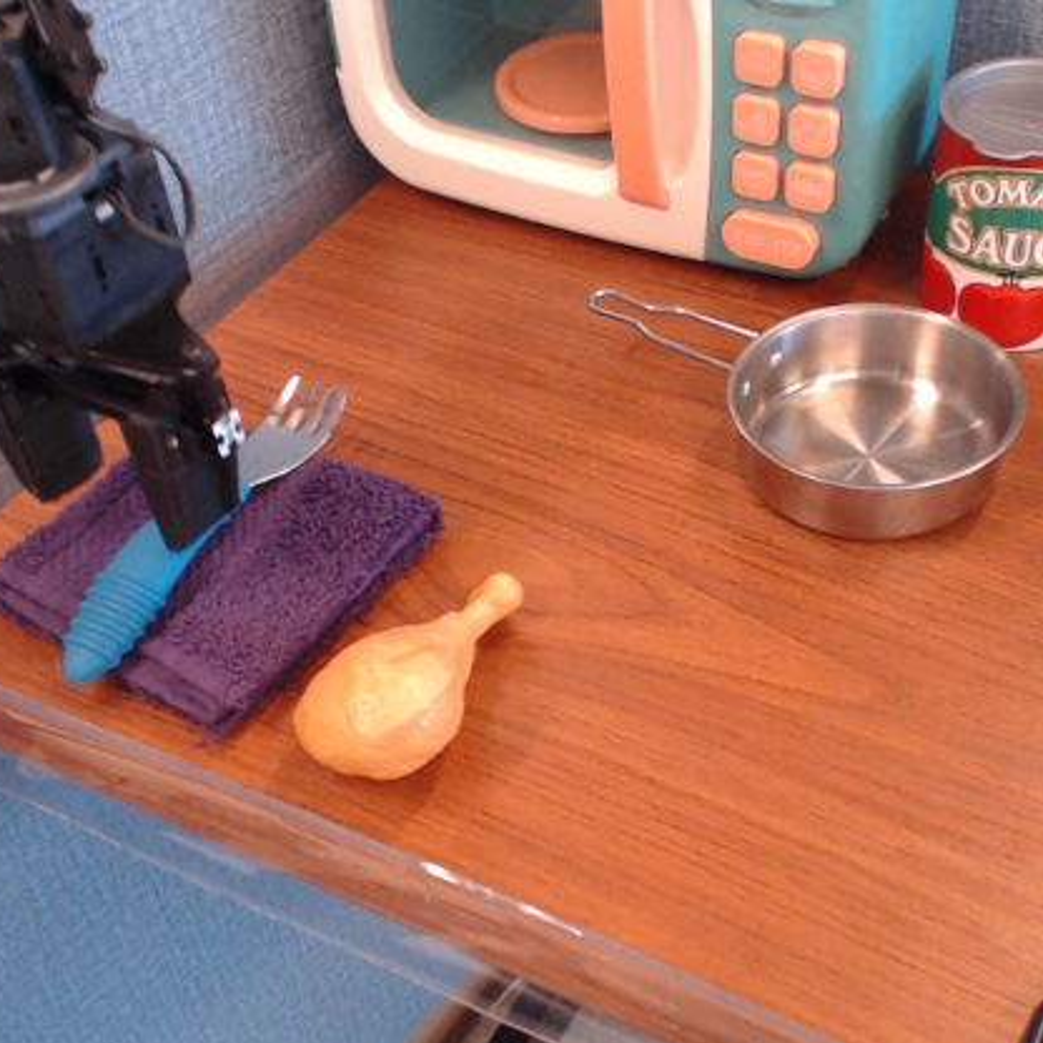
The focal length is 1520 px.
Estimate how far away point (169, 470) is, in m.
0.421
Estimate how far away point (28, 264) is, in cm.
39.8
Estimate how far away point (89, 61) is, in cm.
39.7
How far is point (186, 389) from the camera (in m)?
0.416
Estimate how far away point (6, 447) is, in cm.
45.8
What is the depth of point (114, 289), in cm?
41.7
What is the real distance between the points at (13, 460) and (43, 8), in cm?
14.7
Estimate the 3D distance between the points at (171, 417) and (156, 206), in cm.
6.0
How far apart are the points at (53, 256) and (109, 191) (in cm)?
2.4
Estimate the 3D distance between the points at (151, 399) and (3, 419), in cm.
6.2
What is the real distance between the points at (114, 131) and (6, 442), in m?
0.103
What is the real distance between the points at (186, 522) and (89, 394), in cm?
4.5
